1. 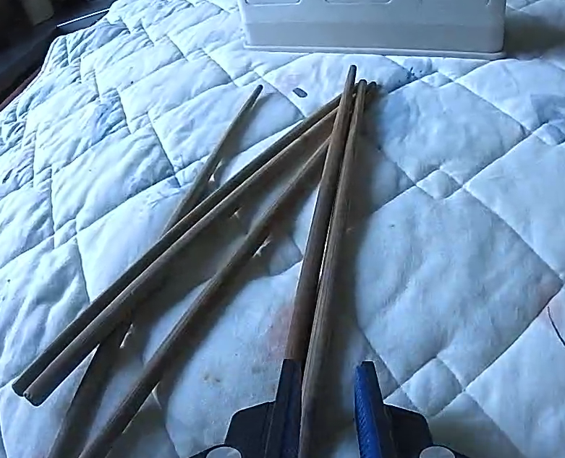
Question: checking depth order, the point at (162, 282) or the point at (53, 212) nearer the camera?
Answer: The point at (162, 282).

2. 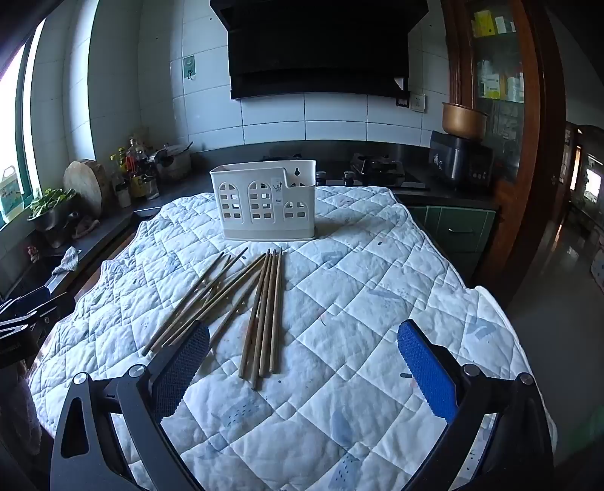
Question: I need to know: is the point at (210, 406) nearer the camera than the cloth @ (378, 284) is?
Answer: Yes.

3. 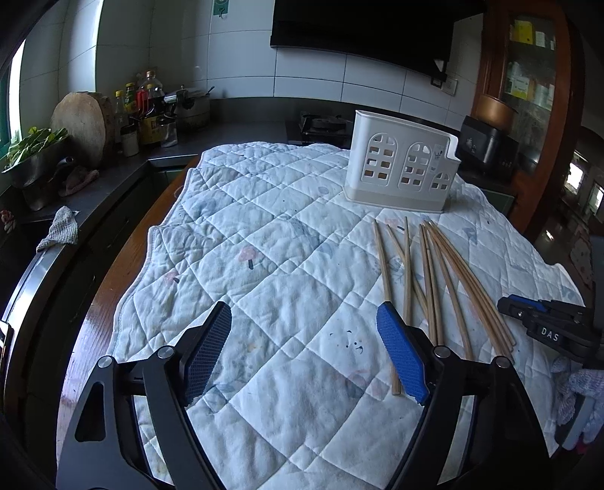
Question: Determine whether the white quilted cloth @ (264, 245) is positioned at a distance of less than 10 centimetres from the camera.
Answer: No.

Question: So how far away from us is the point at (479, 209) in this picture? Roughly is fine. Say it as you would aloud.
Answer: Forty-two centimetres.

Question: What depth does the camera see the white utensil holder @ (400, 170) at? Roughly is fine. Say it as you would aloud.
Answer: Thirty-three centimetres.

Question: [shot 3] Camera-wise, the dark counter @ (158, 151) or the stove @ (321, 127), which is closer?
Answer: The dark counter.

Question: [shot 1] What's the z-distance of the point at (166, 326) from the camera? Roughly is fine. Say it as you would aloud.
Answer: Seventeen centimetres.

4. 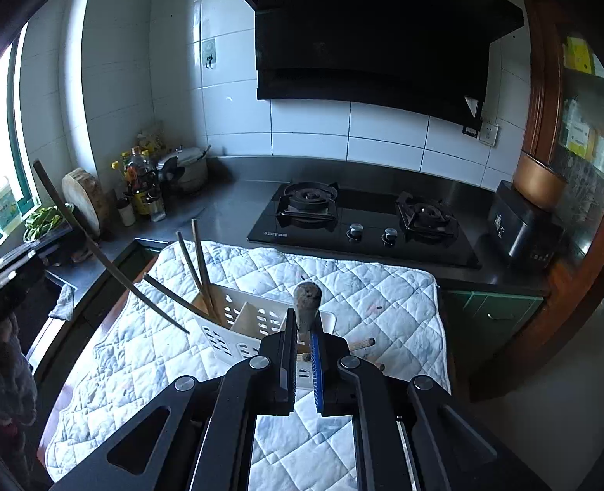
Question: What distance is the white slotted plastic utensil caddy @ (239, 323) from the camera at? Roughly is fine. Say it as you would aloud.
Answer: Thirty-one centimetres.

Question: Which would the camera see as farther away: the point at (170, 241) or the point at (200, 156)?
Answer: The point at (200, 156).

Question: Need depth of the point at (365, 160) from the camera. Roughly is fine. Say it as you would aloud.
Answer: Ninety-five centimetres.

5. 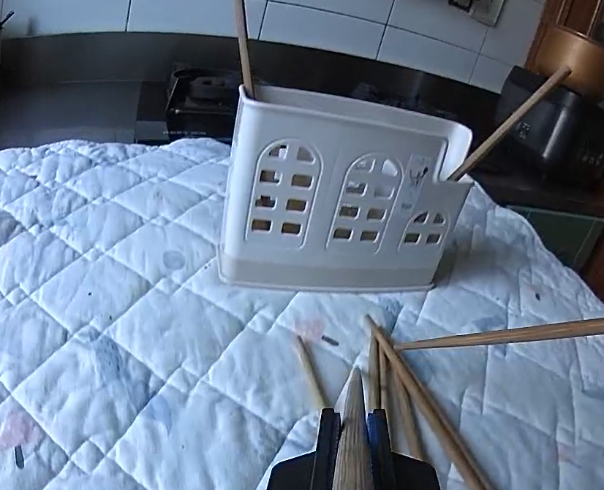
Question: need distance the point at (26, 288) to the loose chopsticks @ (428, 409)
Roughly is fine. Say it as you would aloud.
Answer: Thirty-one centimetres.

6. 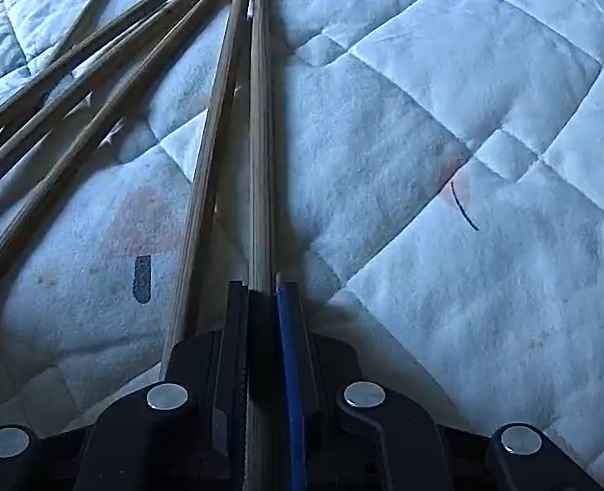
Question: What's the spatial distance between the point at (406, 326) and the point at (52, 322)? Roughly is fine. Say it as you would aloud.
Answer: Nine centimetres.

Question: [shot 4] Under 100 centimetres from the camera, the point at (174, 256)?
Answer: Yes.

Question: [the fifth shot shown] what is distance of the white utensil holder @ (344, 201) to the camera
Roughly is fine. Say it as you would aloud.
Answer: Thirty-three centimetres.

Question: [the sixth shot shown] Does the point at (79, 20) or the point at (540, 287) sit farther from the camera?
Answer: The point at (79, 20).

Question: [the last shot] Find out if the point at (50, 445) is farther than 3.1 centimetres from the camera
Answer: Yes.

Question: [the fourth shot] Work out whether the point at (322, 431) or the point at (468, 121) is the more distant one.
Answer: The point at (468, 121).

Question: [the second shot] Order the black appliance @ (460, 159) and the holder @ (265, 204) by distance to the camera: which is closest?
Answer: The holder.

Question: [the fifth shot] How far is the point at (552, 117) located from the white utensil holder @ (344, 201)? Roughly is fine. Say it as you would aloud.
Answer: Eighty-five centimetres.

